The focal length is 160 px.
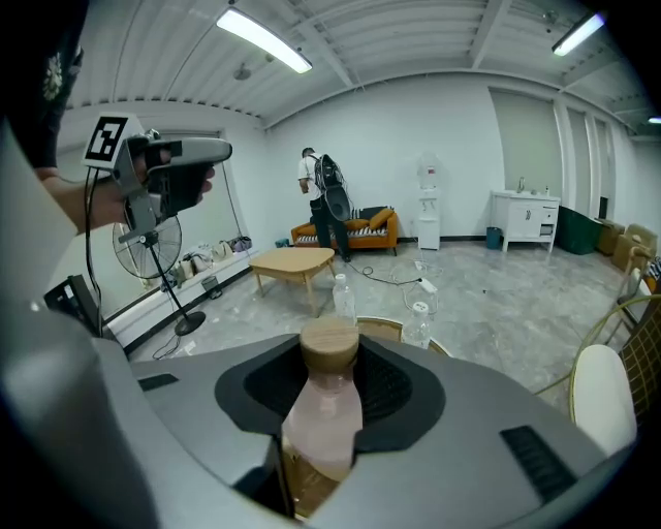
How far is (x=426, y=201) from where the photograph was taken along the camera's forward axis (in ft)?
6.317

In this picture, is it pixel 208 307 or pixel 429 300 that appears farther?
pixel 208 307

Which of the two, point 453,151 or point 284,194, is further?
point 284,194

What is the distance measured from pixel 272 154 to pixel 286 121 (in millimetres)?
767

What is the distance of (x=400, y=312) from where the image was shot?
1196 millimetres

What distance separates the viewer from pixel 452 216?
82.82 inches

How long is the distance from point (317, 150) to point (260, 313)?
287.3 cm

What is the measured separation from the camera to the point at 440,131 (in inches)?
65.28

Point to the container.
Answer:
[322,413]

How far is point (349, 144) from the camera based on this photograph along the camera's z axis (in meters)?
2.322

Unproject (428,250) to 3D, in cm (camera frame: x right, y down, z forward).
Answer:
(147.9, -15.8, 213.9)

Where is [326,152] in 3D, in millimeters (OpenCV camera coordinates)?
(-55, -1985, 2533)

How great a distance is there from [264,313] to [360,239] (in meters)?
1.616

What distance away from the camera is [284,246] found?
131.57 inches

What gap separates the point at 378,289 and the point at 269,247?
8.219 ft

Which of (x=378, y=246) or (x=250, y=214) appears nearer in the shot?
(x=378, y=246)

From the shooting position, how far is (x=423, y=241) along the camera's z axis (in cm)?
215.5

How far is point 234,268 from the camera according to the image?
2.496 m
